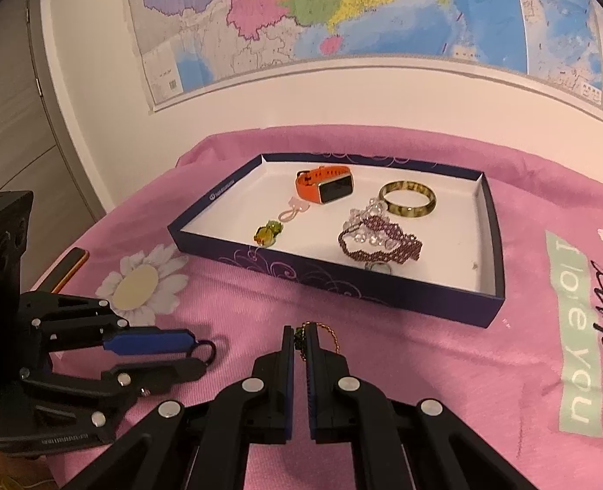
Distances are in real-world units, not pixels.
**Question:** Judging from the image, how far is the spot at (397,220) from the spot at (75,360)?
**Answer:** A string stretched from the spot at (397,220) to the spot at (75,360) would measure 343 millimeters.

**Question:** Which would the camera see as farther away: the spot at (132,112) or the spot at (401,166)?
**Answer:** Ranking the spot at (132,112) and the spot at (401,166) by depth, the farther comes out as the spot at (132,112).

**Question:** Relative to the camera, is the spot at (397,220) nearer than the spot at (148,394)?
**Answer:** no

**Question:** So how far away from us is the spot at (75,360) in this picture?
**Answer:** Along the camera's viewing axis, the spot at (75,360) is 168 millimeters out.

